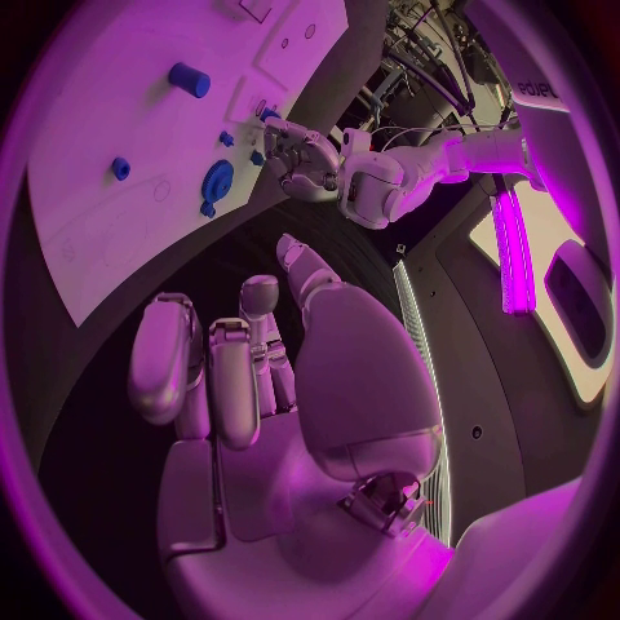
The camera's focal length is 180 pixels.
The point at column 199, row 158 is how far from the point at column 193, row 172? Measure in cm. Roughly is fine. Tell me briefly. Answer: Roughly 2 cm.
I'd like the distance from the camera to the point at column 191, row 218. Measure in cm. Roughly is fine. Tell me briefly. Answer: 24 cm, roughly.
Tell me which of the point at column 150, row 262 and the point at column 450, row 278 sits nearer to the lens. Tell me briefly. Answer: Looks like the point at column 150, row 262.
